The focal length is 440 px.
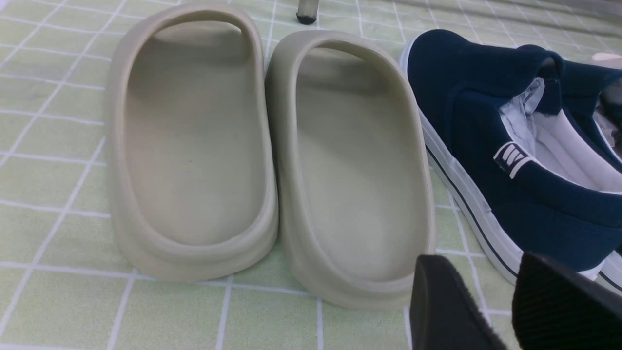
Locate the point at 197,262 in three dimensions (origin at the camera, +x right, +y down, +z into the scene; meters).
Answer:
(-0.064, 0.049, 0.246)

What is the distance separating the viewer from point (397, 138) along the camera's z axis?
32.6cm

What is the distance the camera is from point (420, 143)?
12.16 inches

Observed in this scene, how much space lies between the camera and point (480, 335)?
0.256 ft

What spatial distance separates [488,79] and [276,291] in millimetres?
239

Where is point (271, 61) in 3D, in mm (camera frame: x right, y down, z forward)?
(-29, -84, 329)

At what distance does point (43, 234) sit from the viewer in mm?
283

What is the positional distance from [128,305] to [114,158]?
8.7 cm

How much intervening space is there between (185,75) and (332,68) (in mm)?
116

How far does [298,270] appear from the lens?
26.7 cm

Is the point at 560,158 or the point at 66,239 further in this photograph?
the point at 560,158

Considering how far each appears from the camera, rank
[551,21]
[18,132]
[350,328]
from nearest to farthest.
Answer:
1. [350,328]
2. [18,132]
3. [551,21]

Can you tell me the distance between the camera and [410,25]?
624 millimetres

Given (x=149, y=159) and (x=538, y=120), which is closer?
(x=149, y=159)

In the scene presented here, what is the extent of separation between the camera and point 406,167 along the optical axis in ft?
1.03

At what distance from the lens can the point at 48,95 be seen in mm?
383

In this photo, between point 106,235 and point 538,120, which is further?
point 538,120

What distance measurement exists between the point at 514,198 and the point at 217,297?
0.22 meters

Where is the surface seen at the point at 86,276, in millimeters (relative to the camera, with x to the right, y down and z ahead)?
(-136, 61, 268)

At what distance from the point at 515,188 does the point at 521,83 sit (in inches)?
3.50

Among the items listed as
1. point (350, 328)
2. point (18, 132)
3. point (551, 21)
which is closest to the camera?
point (350, 328)

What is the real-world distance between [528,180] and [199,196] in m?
0.22

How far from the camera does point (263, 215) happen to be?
26.2 centimetres
